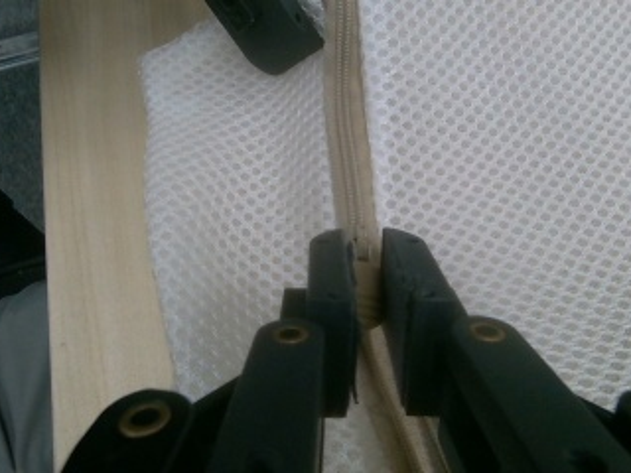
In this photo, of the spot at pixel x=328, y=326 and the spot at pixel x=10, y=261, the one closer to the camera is the spot at pixel x=328, y=326.
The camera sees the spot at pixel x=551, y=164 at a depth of 118mm.
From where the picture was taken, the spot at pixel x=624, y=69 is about 128mm away.
